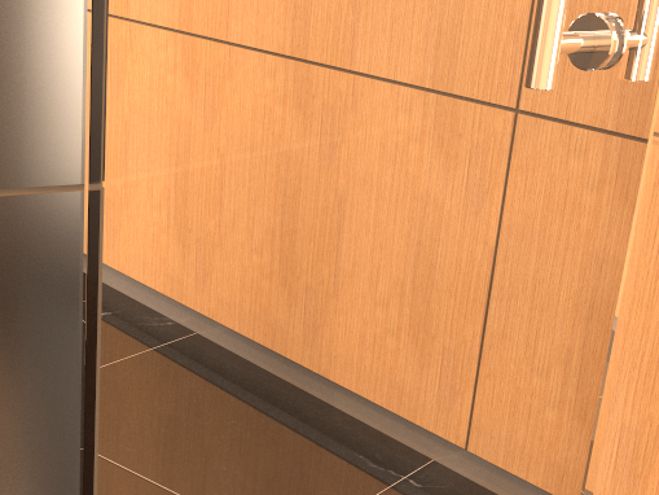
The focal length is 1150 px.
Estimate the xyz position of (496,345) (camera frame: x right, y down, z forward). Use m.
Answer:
(0.16, 0.09, 1.11)

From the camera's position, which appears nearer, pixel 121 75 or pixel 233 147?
pixel 233 147

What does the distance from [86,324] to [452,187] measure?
75 cm

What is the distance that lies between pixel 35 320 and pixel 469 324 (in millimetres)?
768

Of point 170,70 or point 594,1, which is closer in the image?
point 594,1

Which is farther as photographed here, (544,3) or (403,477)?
(403,477)

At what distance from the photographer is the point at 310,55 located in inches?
49.2

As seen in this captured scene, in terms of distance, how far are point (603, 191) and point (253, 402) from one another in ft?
1.88

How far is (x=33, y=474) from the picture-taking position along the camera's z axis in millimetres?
1723

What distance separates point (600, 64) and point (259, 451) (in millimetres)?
667

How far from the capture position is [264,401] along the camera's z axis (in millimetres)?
1389

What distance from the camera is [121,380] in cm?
163

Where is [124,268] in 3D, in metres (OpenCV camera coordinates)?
(-0.28, 0.03, 1.58)

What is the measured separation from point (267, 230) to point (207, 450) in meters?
0.34

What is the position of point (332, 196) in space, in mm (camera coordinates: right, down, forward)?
(2, -55, 1253)

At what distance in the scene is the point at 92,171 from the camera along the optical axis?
1605 mm

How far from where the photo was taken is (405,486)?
1.23 metres

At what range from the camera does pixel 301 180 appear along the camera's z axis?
4.22ft

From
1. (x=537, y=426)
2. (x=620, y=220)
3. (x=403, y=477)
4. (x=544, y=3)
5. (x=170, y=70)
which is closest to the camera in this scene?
(x=544, y=3)

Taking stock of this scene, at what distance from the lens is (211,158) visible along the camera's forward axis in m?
1.40

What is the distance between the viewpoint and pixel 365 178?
121 cm

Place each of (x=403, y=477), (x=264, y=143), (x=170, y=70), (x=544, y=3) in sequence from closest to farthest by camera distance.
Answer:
(x=544, y=3) < (x=403, y=477) < (x=264, y=143) < (x=170, y=70)

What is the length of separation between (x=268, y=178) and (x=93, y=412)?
1.88 ft
